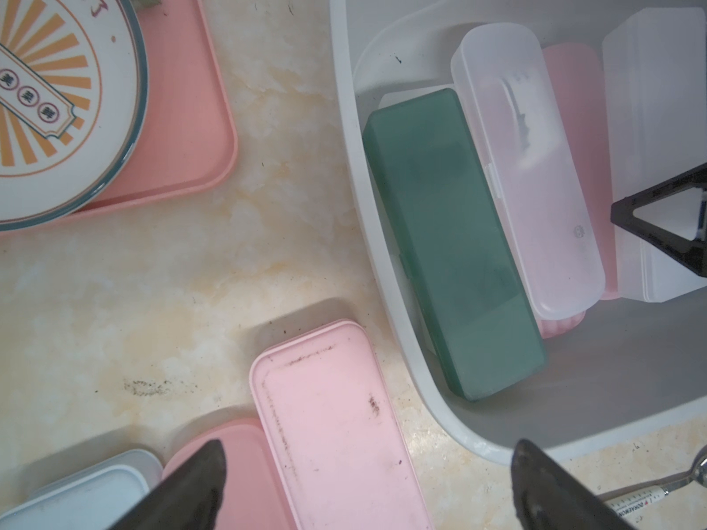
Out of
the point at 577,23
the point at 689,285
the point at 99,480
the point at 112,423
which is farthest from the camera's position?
the point at 577,23

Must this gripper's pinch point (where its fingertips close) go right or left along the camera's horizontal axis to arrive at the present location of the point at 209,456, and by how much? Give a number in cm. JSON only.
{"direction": "left", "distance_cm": 4.3}

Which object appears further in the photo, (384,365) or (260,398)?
(384,365)

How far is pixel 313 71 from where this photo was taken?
0.832 feet

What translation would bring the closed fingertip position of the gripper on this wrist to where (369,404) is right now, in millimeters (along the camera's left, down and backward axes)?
(-10, 39, -116)

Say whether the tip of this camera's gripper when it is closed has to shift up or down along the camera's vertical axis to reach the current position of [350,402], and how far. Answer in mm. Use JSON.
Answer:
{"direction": "down", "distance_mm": 37}

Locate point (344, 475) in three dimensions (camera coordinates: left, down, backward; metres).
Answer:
(0.006, 0.139, -0.202)

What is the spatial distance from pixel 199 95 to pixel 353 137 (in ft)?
0.506

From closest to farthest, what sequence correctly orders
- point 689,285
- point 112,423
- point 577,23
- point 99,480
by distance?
point 99,480 → point 112,423 → point 689,285 → point 577,23

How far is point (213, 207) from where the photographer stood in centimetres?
23.4

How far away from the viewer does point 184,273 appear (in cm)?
22.6

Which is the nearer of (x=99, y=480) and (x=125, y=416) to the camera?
(x=99, y=480)

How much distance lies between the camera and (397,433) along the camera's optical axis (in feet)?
0.689

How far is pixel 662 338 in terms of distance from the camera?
0.820ft

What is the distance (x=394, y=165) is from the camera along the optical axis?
20.1cm

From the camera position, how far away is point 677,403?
18.1cm

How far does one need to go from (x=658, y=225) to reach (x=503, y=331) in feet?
0.490

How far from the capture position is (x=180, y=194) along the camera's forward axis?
225mm

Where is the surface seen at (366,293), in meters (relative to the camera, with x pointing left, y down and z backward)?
(-0.012, 0.023, -0.244)

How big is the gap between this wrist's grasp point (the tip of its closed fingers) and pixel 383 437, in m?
0.132

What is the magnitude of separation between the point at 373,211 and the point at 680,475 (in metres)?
0.395

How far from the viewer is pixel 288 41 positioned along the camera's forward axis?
25.3cm

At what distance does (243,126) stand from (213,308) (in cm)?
13.7

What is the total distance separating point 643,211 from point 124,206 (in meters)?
0.386

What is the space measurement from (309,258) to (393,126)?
0.110m

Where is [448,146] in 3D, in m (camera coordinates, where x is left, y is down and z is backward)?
(-0.066, -0.075, -0.206)
